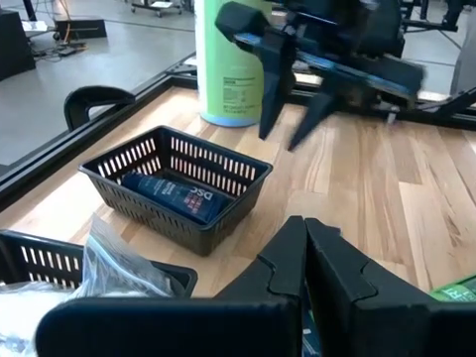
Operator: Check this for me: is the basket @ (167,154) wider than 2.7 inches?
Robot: yes
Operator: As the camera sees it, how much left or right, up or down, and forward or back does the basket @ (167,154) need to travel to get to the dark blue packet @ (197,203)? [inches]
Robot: 2.1 inches right, 2.1 inches down and 2.8 inches back
